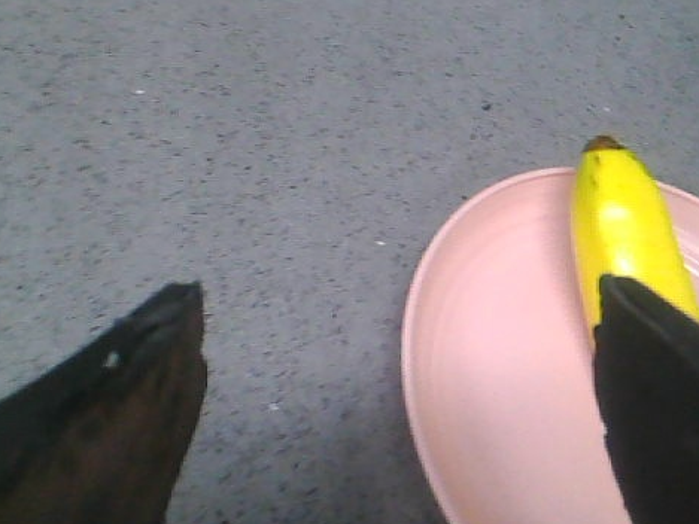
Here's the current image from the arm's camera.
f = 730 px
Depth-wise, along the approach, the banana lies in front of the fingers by 6.1 inches.
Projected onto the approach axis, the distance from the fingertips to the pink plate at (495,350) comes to 6.0 inches.
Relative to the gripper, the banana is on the right.
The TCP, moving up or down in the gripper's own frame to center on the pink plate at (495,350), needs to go 4.1 inches down.
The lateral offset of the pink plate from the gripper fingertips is 1.6 inches to the right.
